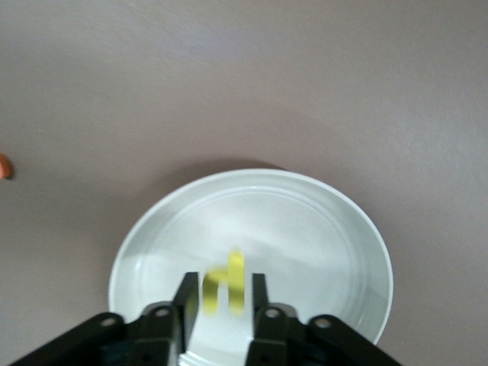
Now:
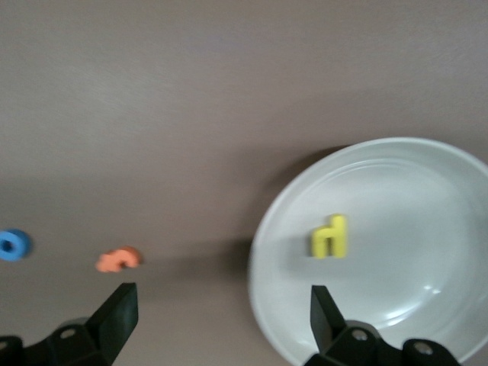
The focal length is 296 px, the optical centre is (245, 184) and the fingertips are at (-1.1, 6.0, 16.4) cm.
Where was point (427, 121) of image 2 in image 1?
[363, 185]
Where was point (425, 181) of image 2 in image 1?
[333, 239]
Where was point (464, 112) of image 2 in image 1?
[397, 194]
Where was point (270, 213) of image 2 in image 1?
[175, 192]
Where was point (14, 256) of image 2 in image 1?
out of view
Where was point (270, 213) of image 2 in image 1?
[174, 193]
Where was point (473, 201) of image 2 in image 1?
[364, 279]
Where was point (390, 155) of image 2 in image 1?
[315, 198]
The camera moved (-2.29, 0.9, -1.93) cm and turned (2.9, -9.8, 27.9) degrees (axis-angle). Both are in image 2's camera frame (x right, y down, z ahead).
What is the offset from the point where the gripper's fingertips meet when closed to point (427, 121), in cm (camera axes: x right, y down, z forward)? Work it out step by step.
Match in image 1: (363, 185)
Lens distortion: small, but the parallax is too slight for a reliable depth
Depth by eye ≈ 21.6 cm
Right of the camera = (x − centre x) × depth / focal length = (427 − 245) × 21.6 / 296 = 13.3 cm
Down from the camera = (y − centre y) × depth / focal length = (121 − 184) × 21.6 / 296 = -4.6 cm
From the fingertips = (right, down, depth) − fingertips = (13.3, -4.6, 21.6) − (-1.1, 6.0, 16.4) = (14.4, -10.6, 5.2) cm
Between the fingers? no
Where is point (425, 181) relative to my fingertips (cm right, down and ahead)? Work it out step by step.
Match in image 1: (333, 239)
Lens distortion: small, but the parallax is too slight for a reliable depth
Depth by eye ≈ 21.9 cm
Right of the camera = (x − centre x) × depth / focal length = (425 − 245) × 21.9 / 296 = 13.3 cm
Down from the camera = (y − centre y) × depth / focal length = (181 − 184) × 21.9 / 296 = -0.2 cm
From the fingertips = (right, down, depth) − fingertips = (13.3, -0.2, 21.9) − (-1.1, 6.0, 16.4) = (14.4, -6.2, 5.5) cm
Between the fingers? no
